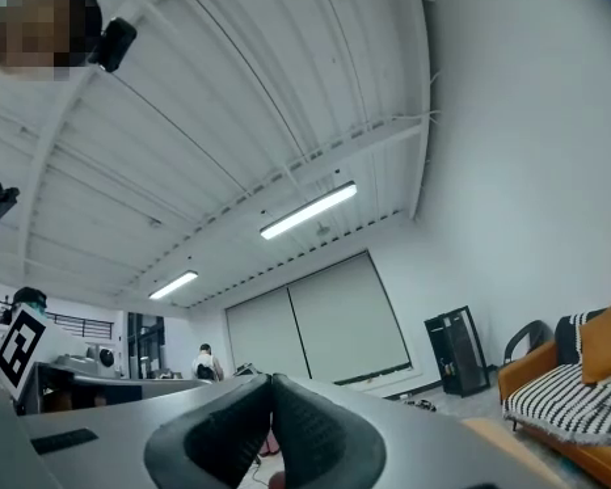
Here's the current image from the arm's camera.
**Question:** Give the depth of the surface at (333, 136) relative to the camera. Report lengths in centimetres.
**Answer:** It's roughly 207 centimetres from the lens.

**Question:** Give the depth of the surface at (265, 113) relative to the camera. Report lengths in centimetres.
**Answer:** It's roughly 164 centimetres from the lens.

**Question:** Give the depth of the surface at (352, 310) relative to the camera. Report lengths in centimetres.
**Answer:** It's roughly 365 centimetres from the lens.

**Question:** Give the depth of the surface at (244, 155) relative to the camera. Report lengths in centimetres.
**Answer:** It's roughly 192 centimetres from the lens.

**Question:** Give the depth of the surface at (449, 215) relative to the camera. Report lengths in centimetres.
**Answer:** It's roughly 260 centimetres from the lens.

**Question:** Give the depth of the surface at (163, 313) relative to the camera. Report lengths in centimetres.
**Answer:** It's roughly 397 centimetres from the lens.

